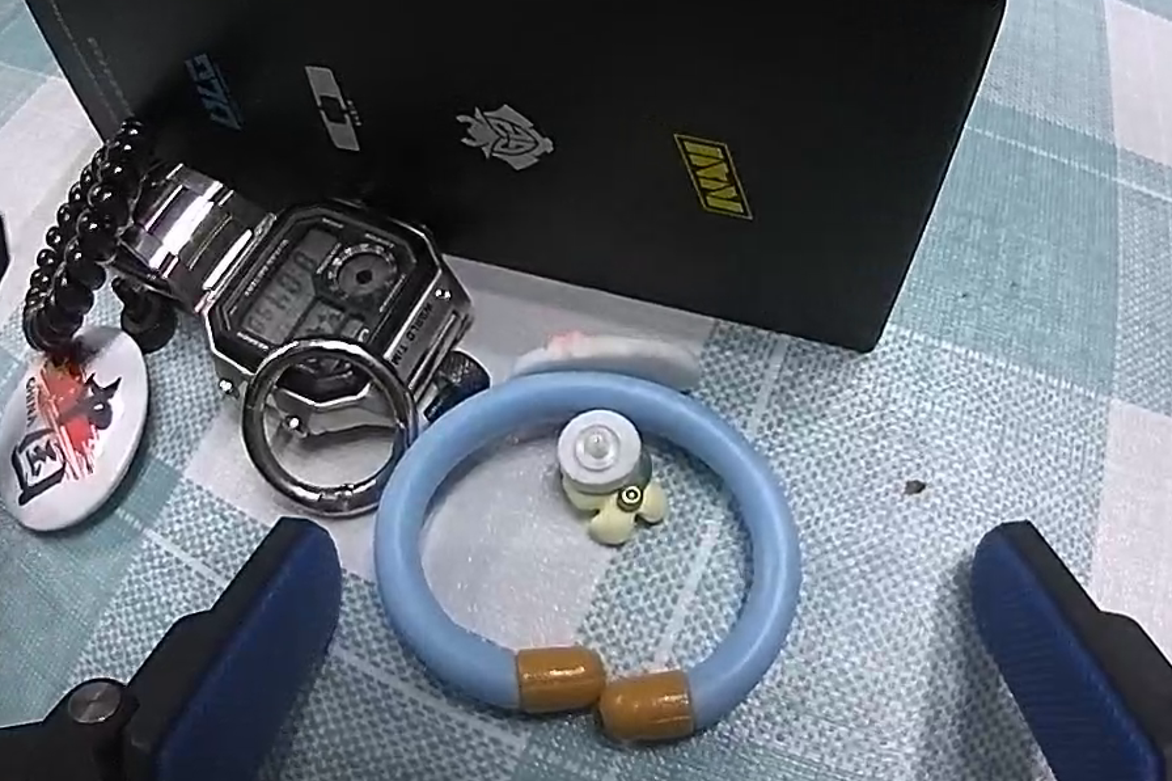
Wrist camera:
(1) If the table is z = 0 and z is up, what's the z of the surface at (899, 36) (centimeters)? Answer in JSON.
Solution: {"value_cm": 6.5}
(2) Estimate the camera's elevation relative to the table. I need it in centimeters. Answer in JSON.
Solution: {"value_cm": 11.7}
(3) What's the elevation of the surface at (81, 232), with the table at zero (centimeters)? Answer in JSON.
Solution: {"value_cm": 3.0}
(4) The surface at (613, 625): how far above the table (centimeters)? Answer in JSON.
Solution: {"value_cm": 0.0}
